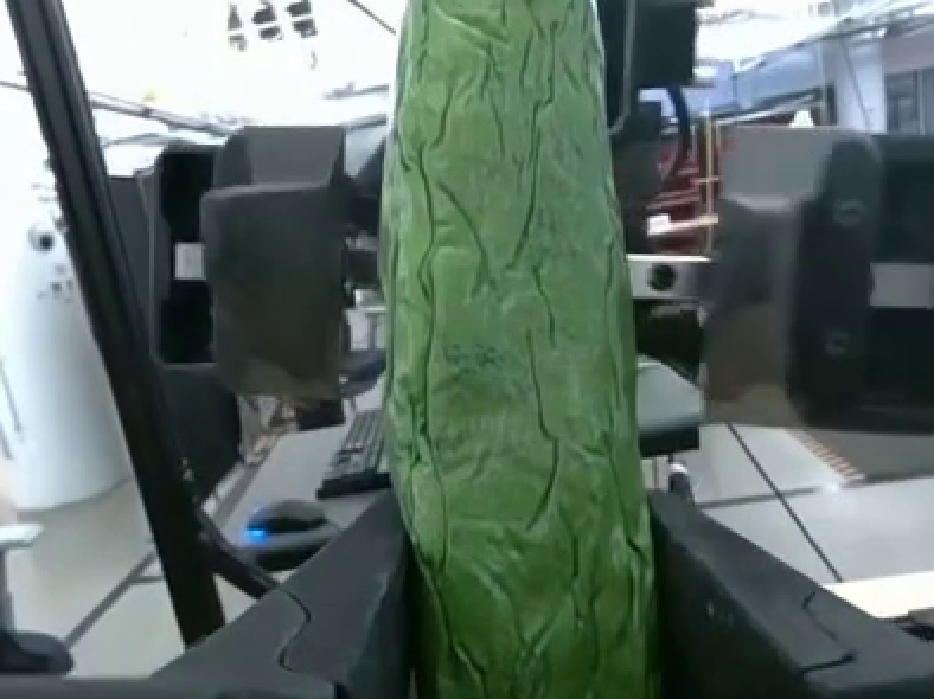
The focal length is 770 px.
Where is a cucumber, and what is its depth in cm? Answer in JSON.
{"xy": [506, 280], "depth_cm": 9.1}
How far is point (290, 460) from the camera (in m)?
1.490
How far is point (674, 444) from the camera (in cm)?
112.5
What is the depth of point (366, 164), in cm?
16.6
